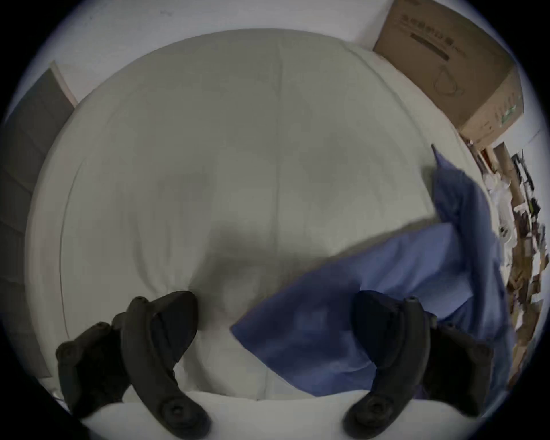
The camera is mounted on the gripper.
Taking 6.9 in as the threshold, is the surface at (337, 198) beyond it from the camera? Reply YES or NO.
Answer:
NO
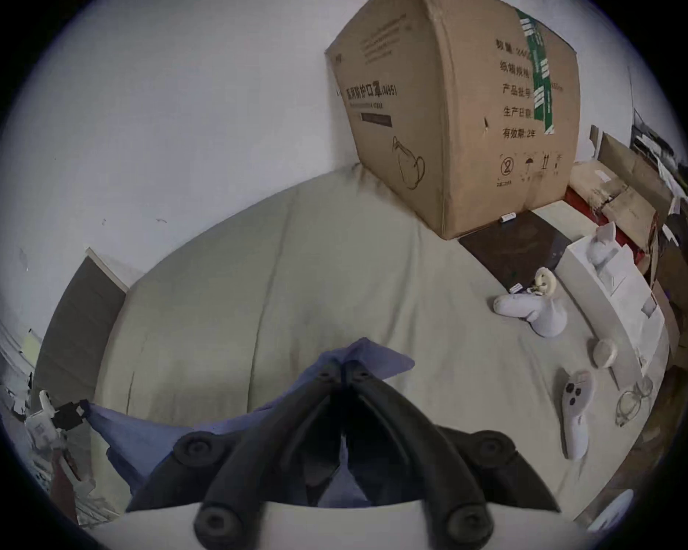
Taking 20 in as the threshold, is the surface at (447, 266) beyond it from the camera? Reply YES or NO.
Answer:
NO
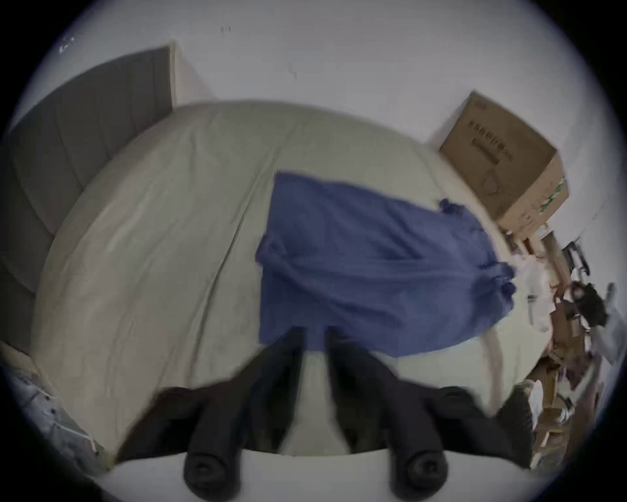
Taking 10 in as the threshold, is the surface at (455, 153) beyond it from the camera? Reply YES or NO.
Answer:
YES
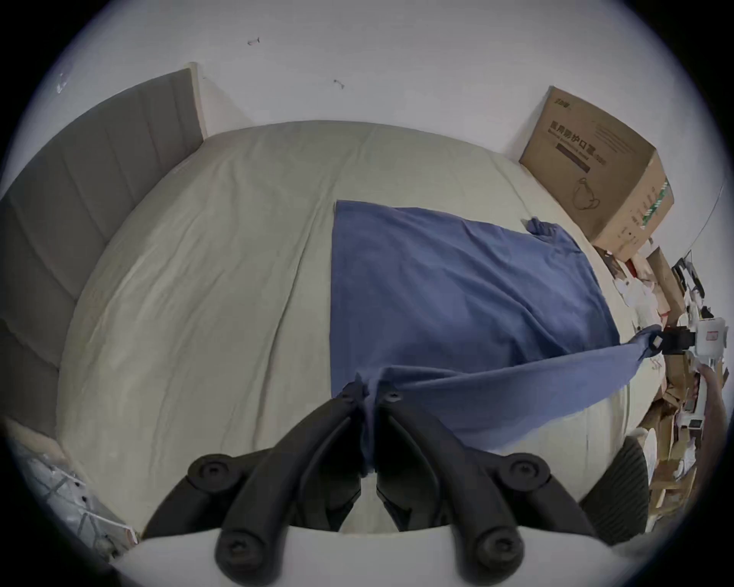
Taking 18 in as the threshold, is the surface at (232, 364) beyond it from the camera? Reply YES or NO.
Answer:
NO
